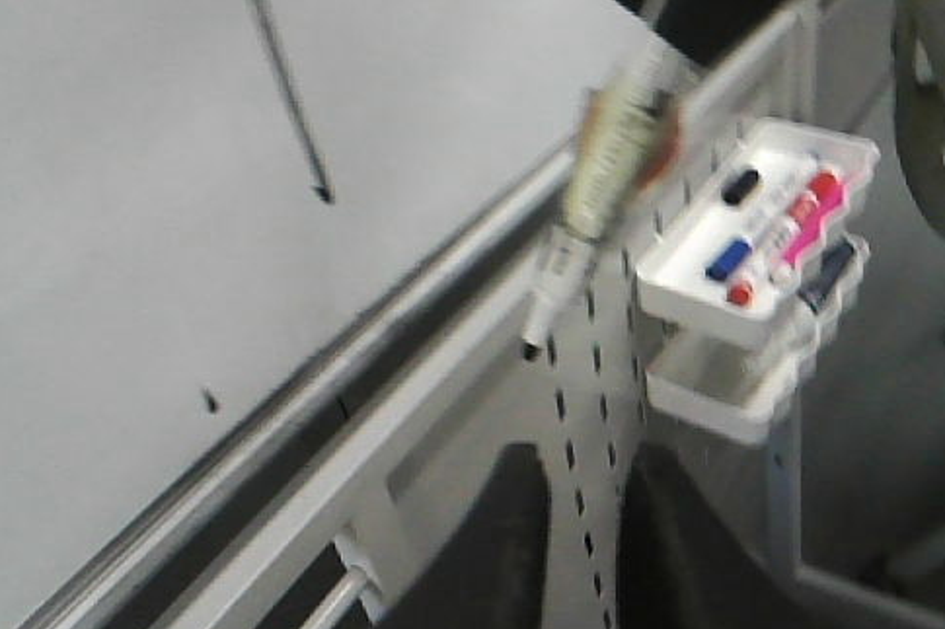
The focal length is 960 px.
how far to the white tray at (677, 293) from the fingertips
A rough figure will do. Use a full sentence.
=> Right now, the white tray at (677, 293) is 44 cm from the gripper tips.
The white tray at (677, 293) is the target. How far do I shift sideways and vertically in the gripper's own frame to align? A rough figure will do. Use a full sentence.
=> The alignment correction needed for the white tray at (677, 293) in the gripper frame is 6 cm right and 15 cm down.
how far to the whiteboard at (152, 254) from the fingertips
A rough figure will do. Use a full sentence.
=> Right now, the whiteboard at (152, 254) is 19 cm from the gripper tips.
